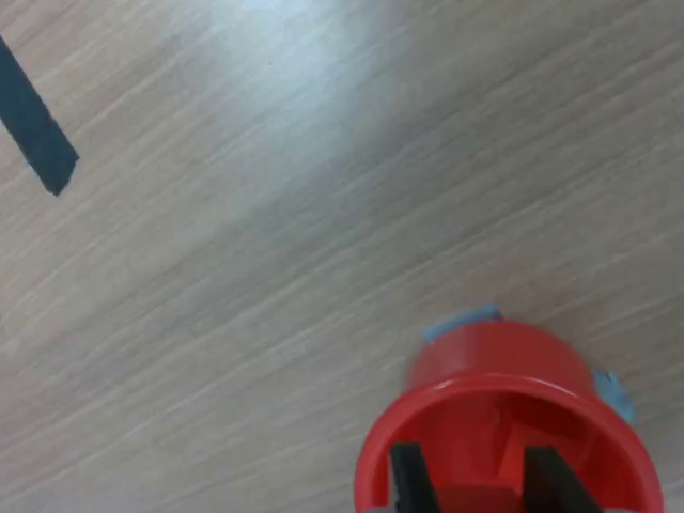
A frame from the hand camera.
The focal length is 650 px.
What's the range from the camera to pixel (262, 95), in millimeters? I'd estimate 268 mm.
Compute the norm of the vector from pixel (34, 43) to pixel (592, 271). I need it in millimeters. Looks like 252 mm.
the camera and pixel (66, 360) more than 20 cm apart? Yes
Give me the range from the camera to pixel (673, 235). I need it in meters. It's roughly 0.248 m from the lens.
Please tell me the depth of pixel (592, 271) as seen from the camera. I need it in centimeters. Maybe 25.8 cm.
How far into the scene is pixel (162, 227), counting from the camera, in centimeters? Around 29.3 cm.
